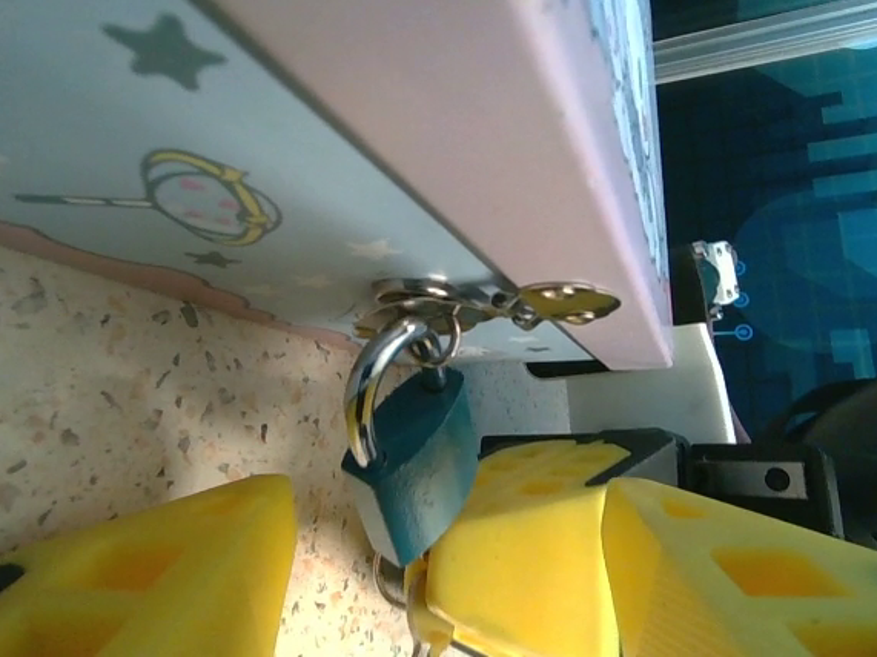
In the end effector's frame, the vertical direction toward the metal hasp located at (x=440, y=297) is up.
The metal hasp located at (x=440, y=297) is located 3 centimetres from the end effector's fingertips.
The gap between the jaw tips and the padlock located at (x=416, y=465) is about 1 centimetre.
